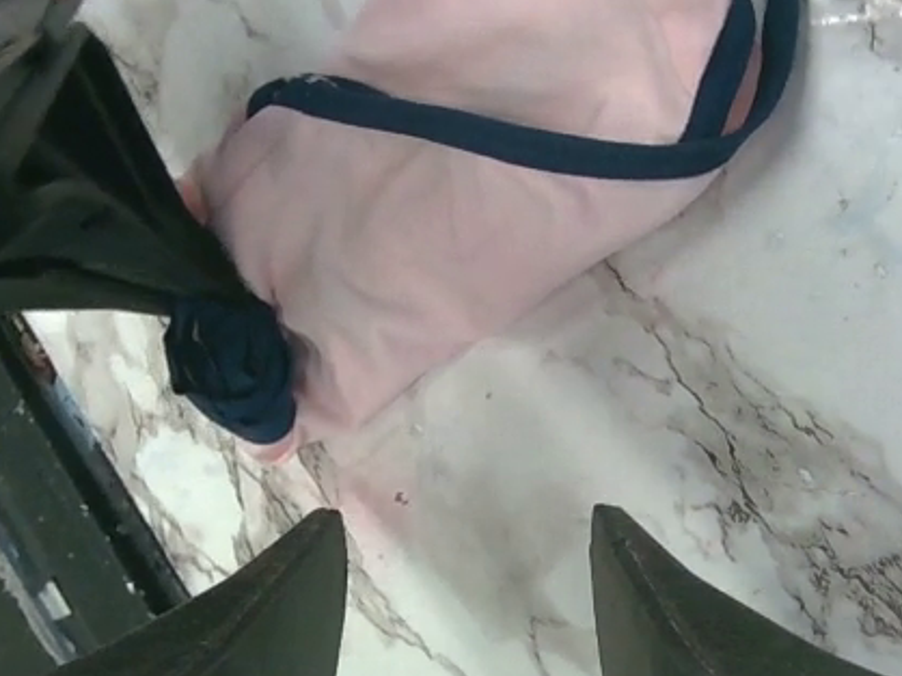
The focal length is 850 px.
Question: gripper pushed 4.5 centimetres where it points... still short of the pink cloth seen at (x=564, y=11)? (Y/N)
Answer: Y

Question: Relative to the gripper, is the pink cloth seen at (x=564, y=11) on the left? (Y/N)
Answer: N

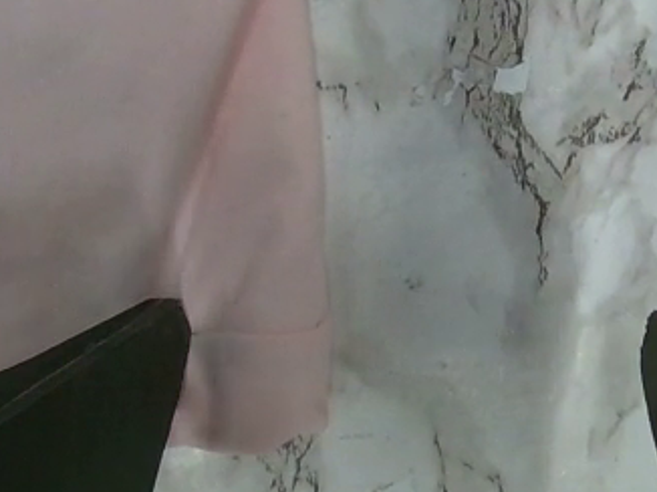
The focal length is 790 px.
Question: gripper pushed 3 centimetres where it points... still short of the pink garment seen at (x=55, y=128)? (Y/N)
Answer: N

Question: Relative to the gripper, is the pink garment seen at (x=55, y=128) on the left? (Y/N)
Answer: Y

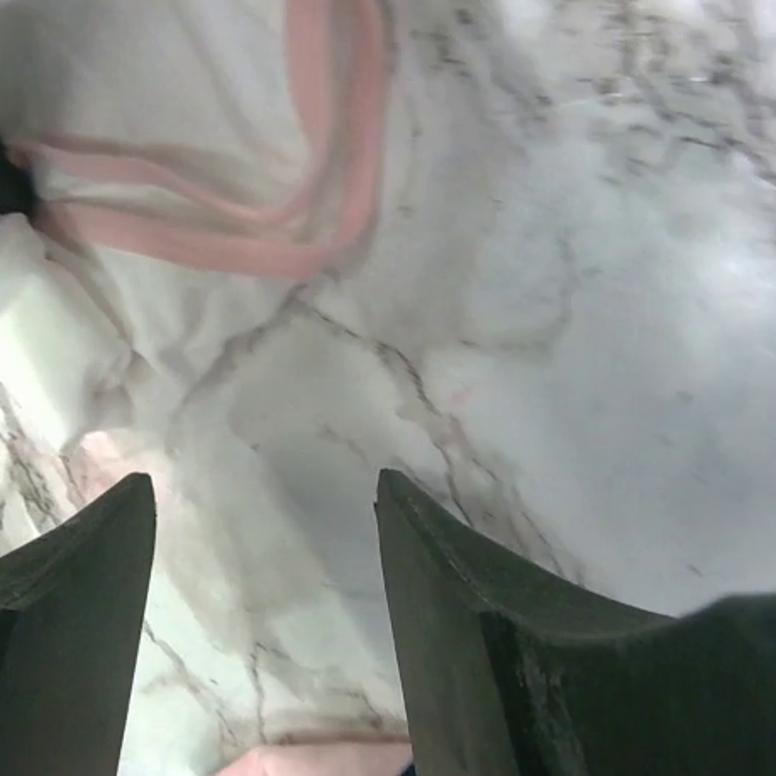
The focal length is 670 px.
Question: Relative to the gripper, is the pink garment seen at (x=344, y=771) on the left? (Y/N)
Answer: N

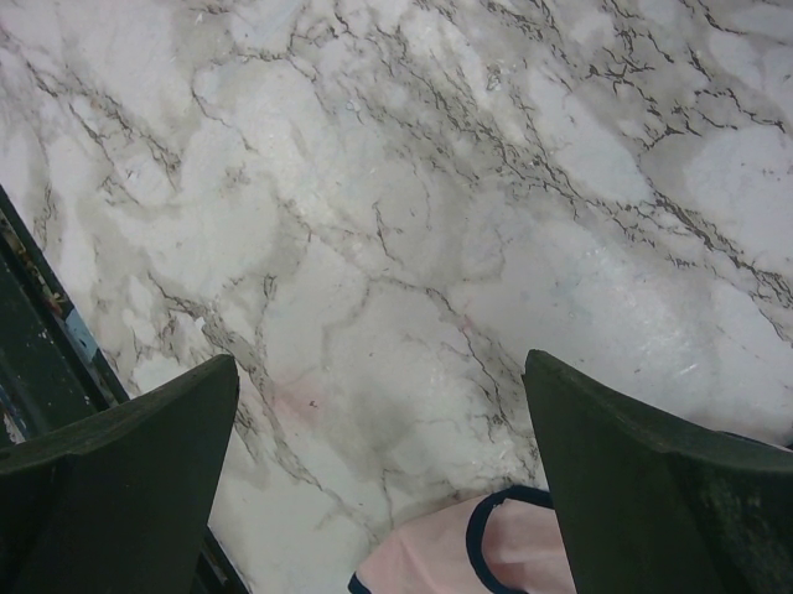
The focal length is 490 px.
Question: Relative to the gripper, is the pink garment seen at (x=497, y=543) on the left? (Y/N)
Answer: N

